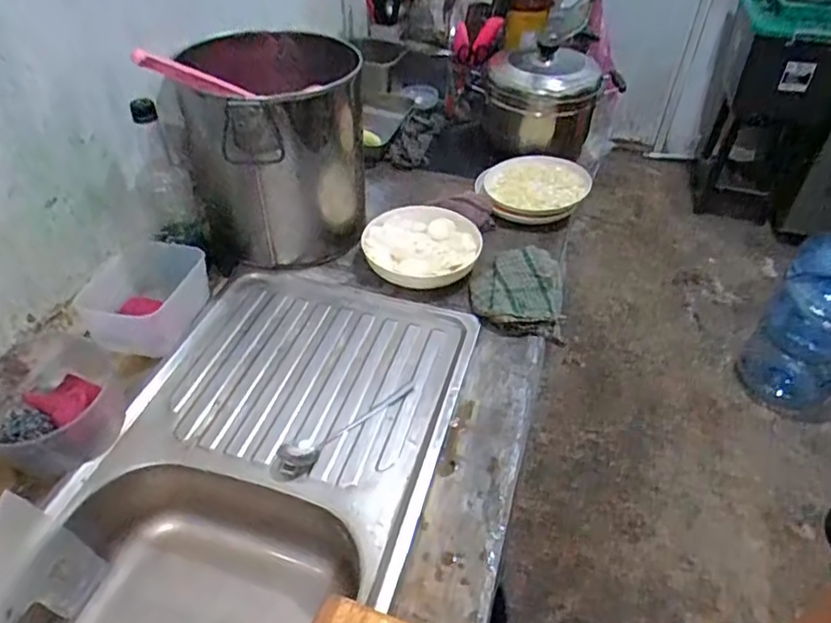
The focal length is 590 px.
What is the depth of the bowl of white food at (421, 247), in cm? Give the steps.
Edge pixels: (360, 245), (483, 245)
Real size ~ 19.3 cm
Size in pixels = 483 - 360 = 123 px
Depth = focal length * real size / size in pixels = 590 * 19.3 / 123 = 92.6 cm
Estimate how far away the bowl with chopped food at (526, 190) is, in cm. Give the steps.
Edge pixels: (474, 187), (592, 187)
Real size ~ 20.4 cm
Size in pixels = 592 - 474 = 118 px
Depth = focal length * real size / size in pixels = 590 * 20.4 / 118 = 102.0 cm
